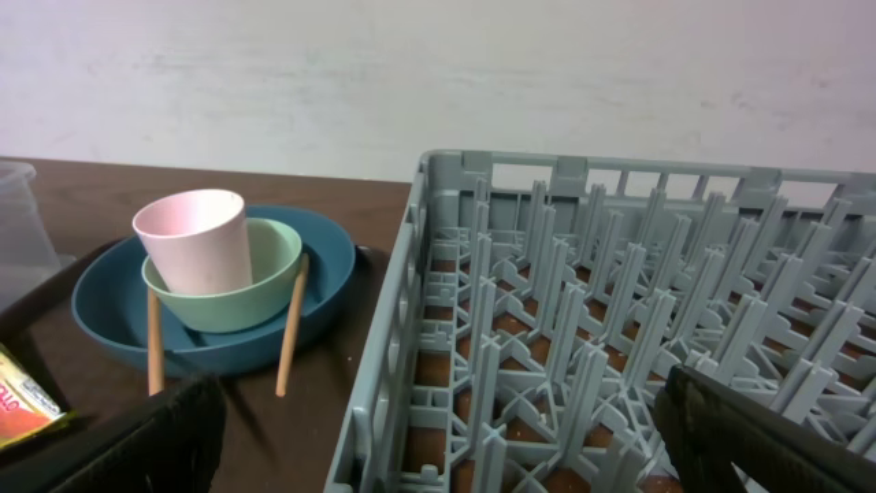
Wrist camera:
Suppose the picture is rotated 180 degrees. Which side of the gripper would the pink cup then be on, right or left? right
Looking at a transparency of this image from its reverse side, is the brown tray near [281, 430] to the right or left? right
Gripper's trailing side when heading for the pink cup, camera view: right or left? right
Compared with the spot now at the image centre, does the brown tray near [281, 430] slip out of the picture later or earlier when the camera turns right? earlier
